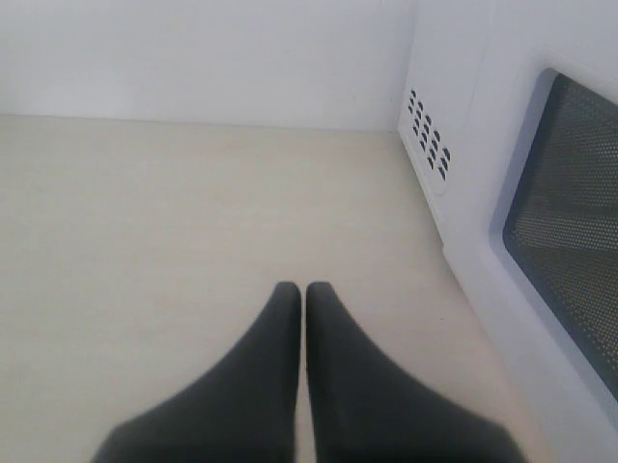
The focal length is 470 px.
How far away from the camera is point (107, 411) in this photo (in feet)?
0.983

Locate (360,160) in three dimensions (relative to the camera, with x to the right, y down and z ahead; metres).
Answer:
(0.068, -0.063, 0.603)

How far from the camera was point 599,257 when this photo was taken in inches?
9.91

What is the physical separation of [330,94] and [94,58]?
12.07 inches

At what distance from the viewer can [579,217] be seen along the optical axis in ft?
0.867

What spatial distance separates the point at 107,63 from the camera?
0.616 meters

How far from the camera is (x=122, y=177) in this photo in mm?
542

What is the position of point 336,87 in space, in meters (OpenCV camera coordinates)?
(0.039, -0.163, 0.632)

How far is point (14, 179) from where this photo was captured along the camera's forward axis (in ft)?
1.732

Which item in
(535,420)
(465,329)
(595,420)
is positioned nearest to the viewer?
(595,420)

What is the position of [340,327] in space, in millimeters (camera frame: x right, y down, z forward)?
(6, 22, 89)

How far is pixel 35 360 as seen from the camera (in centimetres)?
33.0

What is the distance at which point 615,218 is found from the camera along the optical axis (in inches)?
9.41

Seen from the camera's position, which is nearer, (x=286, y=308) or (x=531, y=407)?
(x=286, y=308)

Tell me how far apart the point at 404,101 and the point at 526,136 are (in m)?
0.328

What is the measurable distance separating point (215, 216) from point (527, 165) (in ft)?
0.969

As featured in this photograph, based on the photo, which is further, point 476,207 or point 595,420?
point 476,207

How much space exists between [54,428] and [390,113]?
52.4 centimetres

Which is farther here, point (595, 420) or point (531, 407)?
point (531, 407)

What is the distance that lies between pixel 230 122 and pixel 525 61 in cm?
43.6

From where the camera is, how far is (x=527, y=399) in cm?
29.6

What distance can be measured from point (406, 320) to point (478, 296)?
0.058 meters

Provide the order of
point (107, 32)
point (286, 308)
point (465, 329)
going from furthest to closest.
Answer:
point (107, 32) > point (465, 329) > point (286, 308)
